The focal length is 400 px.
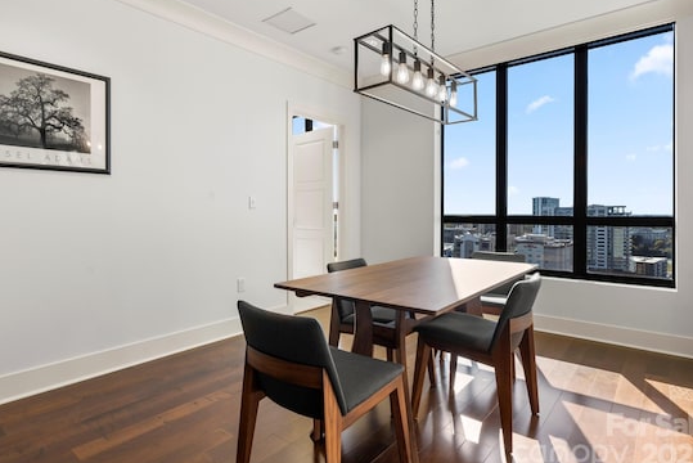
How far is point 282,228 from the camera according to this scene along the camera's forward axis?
3.97m

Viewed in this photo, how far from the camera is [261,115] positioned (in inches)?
146

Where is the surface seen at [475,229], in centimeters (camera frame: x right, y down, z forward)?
(136, -3, 432)

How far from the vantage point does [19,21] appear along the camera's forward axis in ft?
7.26

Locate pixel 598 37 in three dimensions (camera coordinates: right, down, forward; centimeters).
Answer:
(217, -167, 346)

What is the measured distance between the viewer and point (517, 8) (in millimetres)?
3168

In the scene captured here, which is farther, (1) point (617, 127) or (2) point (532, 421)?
(1) point (617, 127)

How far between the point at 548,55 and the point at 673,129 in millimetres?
1226

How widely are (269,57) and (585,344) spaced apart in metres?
3.77

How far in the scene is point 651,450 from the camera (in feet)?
6.37

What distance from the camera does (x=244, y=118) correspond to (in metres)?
3.57

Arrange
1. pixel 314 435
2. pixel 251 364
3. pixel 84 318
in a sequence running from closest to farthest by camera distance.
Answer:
pixel 251 364 → pixel 314 435 → pixel 84 318

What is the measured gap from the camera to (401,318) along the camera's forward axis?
1861mm

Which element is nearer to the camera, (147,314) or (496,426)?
(496,426)

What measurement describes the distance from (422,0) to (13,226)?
3180 millimetres

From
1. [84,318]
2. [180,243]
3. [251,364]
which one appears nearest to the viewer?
[251,364]

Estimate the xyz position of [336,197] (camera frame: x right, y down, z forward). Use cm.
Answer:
(-13, -42, 478)

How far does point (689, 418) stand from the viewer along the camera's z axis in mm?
2232

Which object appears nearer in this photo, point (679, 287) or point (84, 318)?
point (84, 318)

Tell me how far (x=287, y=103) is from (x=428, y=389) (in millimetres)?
2911

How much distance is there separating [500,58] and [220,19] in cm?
269

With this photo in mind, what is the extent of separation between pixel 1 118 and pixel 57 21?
2.37 ft

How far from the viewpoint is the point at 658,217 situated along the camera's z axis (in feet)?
11.1
